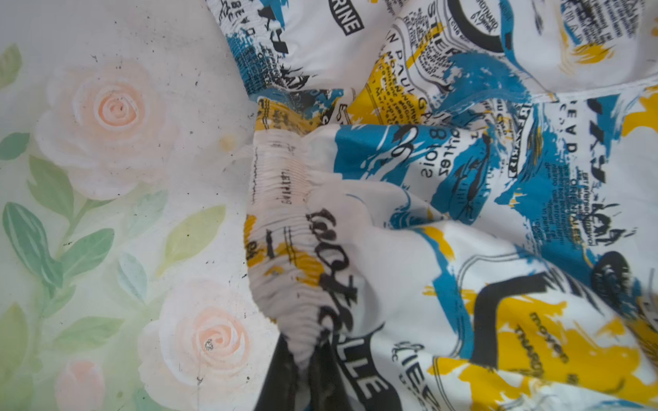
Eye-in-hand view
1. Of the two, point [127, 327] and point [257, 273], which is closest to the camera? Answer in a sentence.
Comparing point [127, 327] and point [257, 273], the smaller distance from the camera belongs to point [257, 273].
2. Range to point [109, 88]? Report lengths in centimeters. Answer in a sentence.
Point [109, 88] appears at a camera distance of 17.4cm.
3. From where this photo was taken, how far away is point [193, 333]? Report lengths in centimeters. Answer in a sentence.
Point [193, 333] is at a depth of 19.0cm.
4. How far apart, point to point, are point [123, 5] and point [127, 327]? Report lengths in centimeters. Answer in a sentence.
The distance from point [123, 5] to point [127, 327] is 22.5cm.
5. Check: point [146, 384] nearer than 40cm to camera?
yes
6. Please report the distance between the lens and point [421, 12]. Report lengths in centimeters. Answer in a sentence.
The scene depth at point [421, 12] is 17.9cm.
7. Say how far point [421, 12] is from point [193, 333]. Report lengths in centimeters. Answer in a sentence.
The actual distance between point [421, 12] and point [193, 333] is close to 26.9cm.
